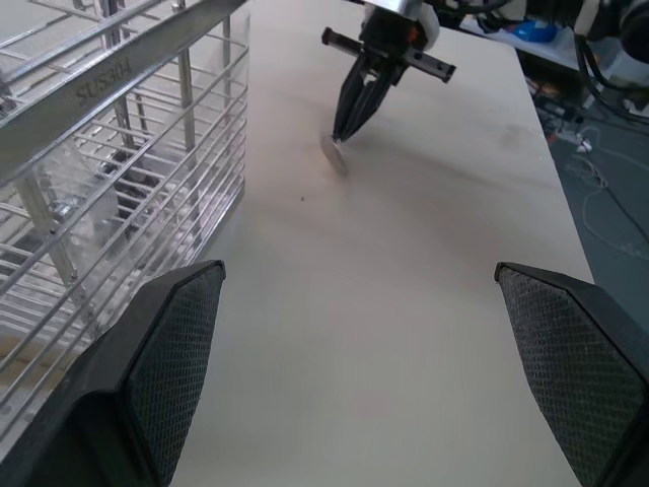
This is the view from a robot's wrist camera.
What's nearer the camera in this picture, the point at column 383, row 255 or the point at column 350, row 124? Use a full sentence.
Answer:
Measured from the camera, the closer of the point at column 383, row 255 and the point at column 350, row 124 is the point at column 383, row 255.
Can you tell if the point at column 587, row 336 is more than 10 centimeters away from the camera?
Answer:
nope
The point at column 310, row 148 — depth? Use a full sentence.
Answer:
The camera sees the point at column 310, row 148 at a depth of 32.2 centimeters.
Note to self: check how much farther the point at column 429, row 36 is from the camera than the point at column 238, row 192. Use a full sentence.
Answer:
How much farther the point at column 429, row 36 is than the point at column 238, row 192 from the camera: 5.3 centimeters.
I want to know how far the point at column 554, row 299 is from the camera. Use a full sentence.
Answer:
Measured from the camera, the point at column 554, row 299 is 7.8 centimeters away.
